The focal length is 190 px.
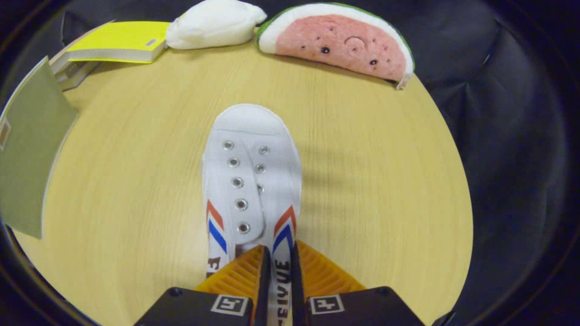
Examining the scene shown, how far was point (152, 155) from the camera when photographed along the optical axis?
17.4 cm

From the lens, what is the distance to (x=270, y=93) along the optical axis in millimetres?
250

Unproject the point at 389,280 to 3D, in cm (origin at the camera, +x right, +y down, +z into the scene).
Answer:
(11.4, 14.9, 15.5)

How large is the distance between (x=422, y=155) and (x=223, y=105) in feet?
1.00

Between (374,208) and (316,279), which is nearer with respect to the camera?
(316,279)

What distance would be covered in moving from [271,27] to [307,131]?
0.22m

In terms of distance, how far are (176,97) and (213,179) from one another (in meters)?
0.17

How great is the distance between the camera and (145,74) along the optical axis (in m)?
0.24

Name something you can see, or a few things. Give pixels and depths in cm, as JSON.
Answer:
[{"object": "desk", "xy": [143, 197], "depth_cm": 14.9}]

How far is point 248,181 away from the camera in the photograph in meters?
0.14

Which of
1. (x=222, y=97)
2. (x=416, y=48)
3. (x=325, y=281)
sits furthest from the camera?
(x=416, y=48)

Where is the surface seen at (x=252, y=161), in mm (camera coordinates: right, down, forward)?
(-29, -1, 149)

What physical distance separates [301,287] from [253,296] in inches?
1.01

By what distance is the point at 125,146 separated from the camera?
0.558ft

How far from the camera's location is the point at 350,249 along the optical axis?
0.17m

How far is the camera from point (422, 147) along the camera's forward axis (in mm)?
265

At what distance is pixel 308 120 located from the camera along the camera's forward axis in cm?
23.7

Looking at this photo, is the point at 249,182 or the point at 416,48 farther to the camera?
the point at 416,48
